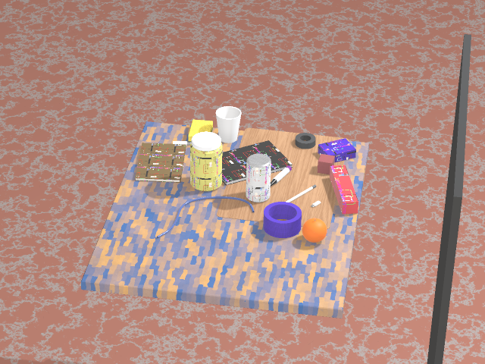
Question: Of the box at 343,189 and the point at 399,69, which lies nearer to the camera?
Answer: the box at 343,189

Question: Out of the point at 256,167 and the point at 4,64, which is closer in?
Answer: the point at 256,167

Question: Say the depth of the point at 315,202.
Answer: 4.02 m

